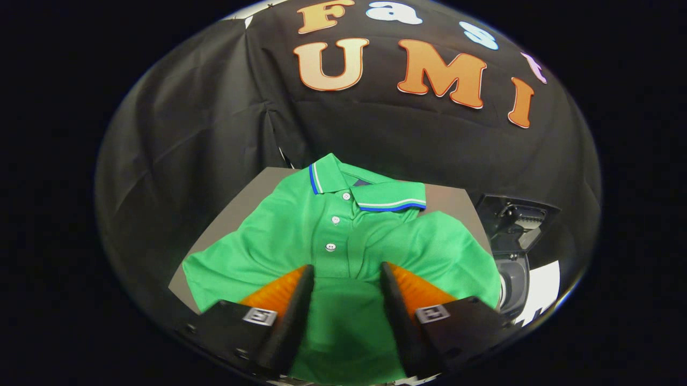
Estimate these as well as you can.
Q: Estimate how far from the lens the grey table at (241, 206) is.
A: Its depth is about 0.256m.
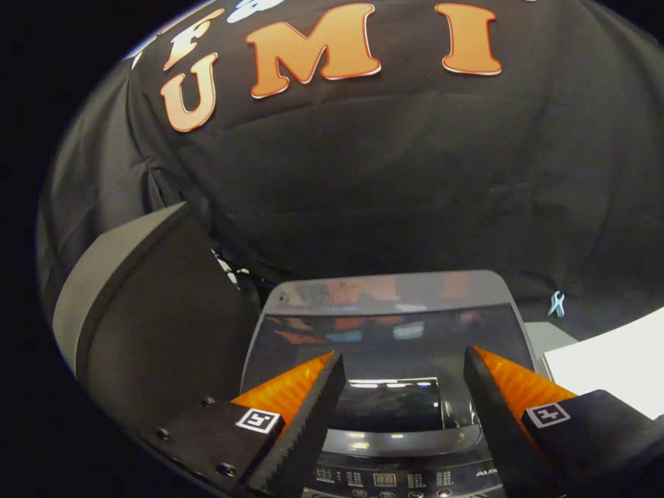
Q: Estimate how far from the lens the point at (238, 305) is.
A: Its depth is about 0.371m.
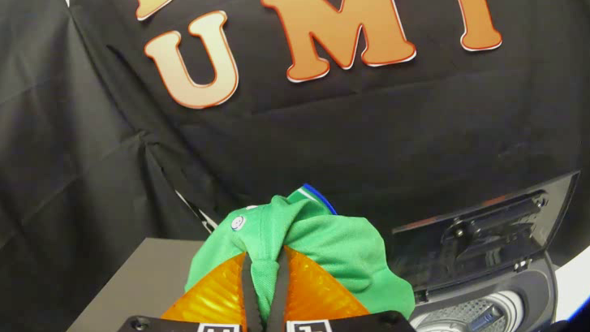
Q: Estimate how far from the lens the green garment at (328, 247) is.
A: Its depth is about 0.138m.
